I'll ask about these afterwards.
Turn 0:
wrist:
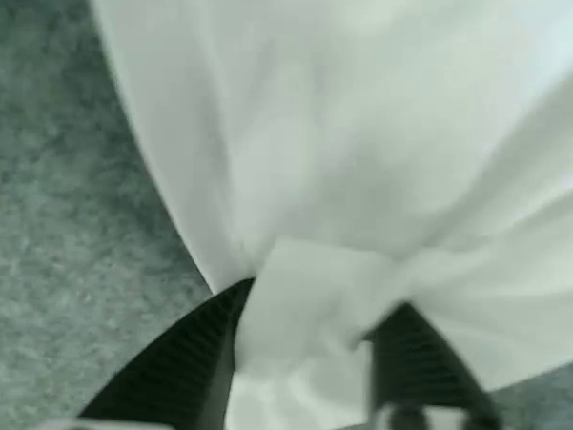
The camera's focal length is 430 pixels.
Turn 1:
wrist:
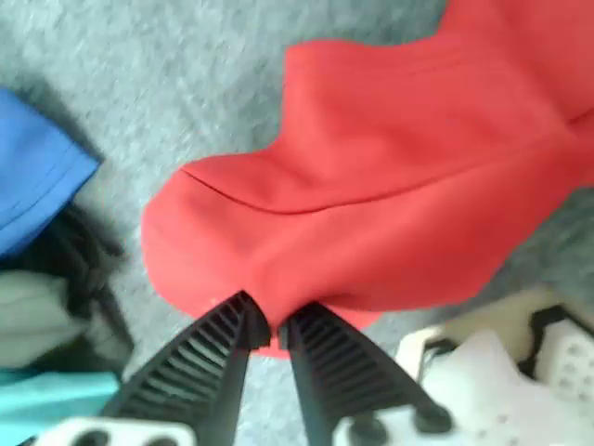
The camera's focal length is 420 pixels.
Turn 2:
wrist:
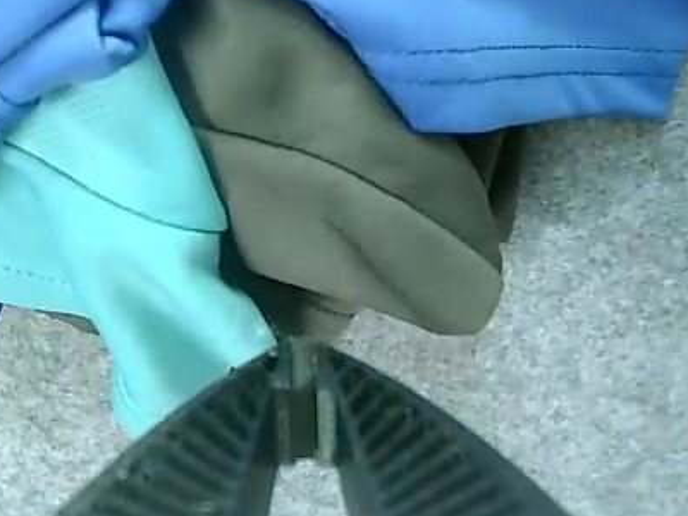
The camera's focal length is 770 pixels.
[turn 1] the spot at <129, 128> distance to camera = 0.215 m
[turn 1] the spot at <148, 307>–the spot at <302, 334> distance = 0.155 m
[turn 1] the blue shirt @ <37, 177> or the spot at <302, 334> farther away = The blue shirt @ <37, 177>
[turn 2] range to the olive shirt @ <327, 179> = 0.152 m
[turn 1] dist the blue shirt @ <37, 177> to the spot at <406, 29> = 0.188 m
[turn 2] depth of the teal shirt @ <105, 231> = 0.148 m
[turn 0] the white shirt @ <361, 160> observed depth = 0.107 m
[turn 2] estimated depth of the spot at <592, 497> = 0.230 m
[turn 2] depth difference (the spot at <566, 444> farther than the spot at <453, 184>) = 0.070 m
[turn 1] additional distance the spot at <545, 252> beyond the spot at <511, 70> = 0.037 m
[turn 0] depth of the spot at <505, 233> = 0.116 m
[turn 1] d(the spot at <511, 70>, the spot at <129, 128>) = 0.175 m
